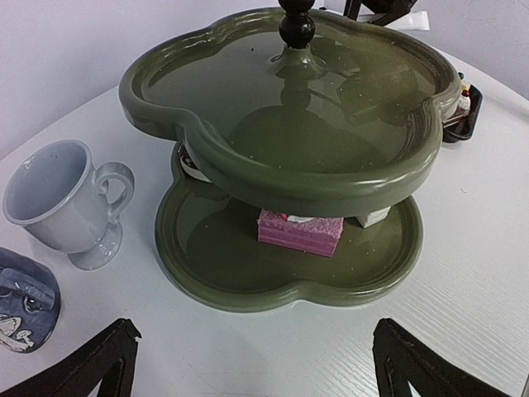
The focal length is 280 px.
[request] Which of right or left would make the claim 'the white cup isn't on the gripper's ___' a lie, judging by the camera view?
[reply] Left
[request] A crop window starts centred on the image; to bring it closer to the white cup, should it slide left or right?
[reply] Left
